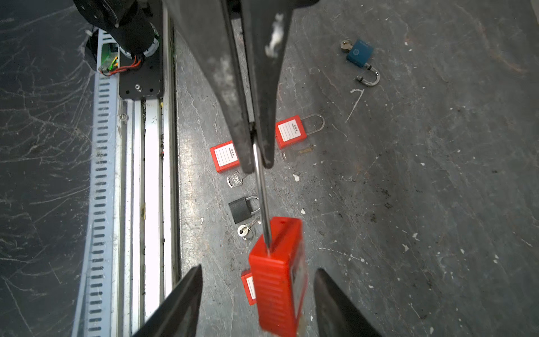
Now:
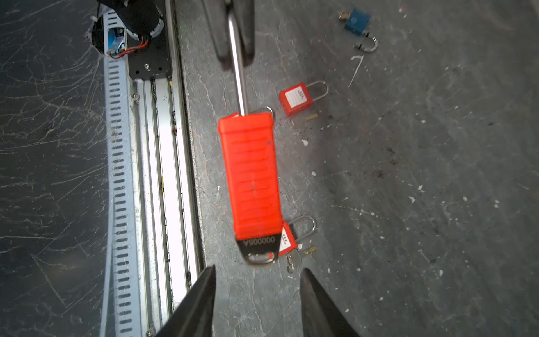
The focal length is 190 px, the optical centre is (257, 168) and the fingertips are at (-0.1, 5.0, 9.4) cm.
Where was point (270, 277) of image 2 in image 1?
[249, 321]
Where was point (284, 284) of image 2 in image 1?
[262, 329]
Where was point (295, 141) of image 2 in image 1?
[286, 176]
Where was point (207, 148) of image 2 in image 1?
[193, 176]
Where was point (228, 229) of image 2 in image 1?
[209, 265]
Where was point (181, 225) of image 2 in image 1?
[160, 255]
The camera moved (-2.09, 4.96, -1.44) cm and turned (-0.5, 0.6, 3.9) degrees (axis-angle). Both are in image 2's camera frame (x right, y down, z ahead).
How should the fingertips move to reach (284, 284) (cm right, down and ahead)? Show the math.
Same point in image 1: (262, 329)
Lens distortion: small
Without the rotation = (262, 329) rotated by (0.5, -0.6, -3.9) degrees = (271, 325)
Shift in y = 325 - 284 = 41 px
Pixels from centre = 325 - 168 = 157 px
Depth = (focal length * move down - pixels from centre * move ahead) / shift = (190 * 4.96 - 157 * (-1.44)) / 41 = (942.4 - (-226.08)) / 41 = 1168.48 / 41 = 28.5 cm
Right of the camera ≈ 4.0 cm
Down from the camera ≈ 16.2 cm
From the fingertips = (right, down, depth) - fingertips = (4.0, 16.2, 28.5) - (-0.1, 5.0, 9.4) = (4.1, 11.2, 19.1) cm
Would the fingertips close on that exact spot? no
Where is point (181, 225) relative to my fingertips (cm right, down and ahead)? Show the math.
Same point in image 1: (160, 255)
Lens distortion: small
Without the rotation = (160, 255) rotated by (0.5, -0.6, -3.9) degrees = (164, 260)
Shift in y = 260 - 225 = 35 px
Pixels from centre = 260 - 168 = 92 px
Depth = (focal length * move down - pixels from centre * move ahead) / shift = (190 * 4.96 - 92 * (-1.44)) / 35 = (942.4 - (-132.48)) / 35 = 1074.88 / 35 = 30.7 cm
Right of the camera ≈ -12.3 cm
Down from the camera ≈ 8.5 cm
From the fingertips = (right, down, depth) - fingertips = (-12.3, 8.5, 30.7) - (-0.1, 5.0, 9.4) = (-12.2, 3.5, 21.3) cm
Would the fingertips close on that exact spot? no
